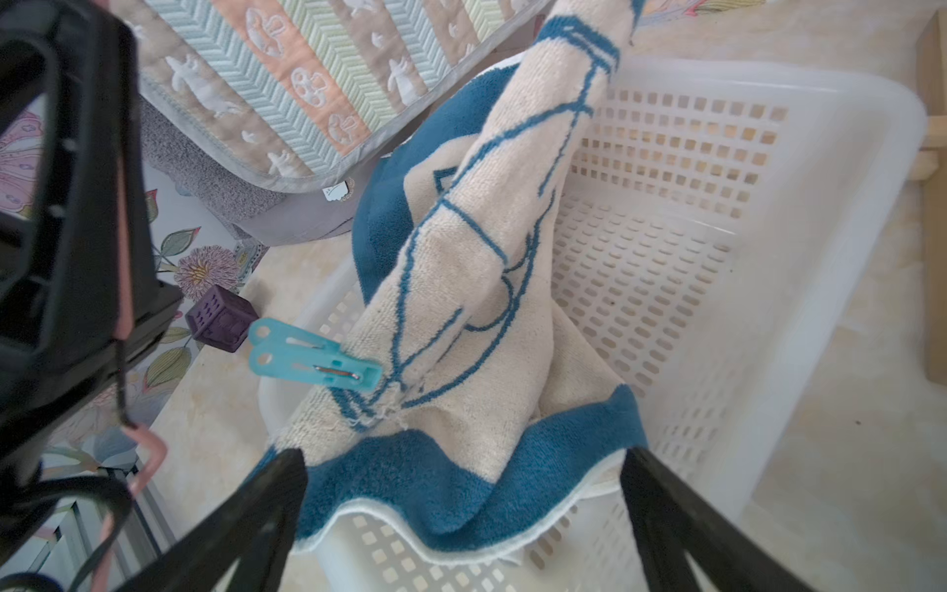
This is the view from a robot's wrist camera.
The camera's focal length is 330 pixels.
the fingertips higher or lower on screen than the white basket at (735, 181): lower
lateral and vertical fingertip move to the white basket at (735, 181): 19.2 centimeters right and 4.4 centimeters up
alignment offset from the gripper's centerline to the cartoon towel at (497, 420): 2.1 centimeters right and 7.7 centimeters down
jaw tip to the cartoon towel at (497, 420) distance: 11.9 centimeters
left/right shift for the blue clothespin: 7.1 centimeters left
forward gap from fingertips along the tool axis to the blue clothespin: 4.7 centimeters
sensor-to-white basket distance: 23.5 centimeters
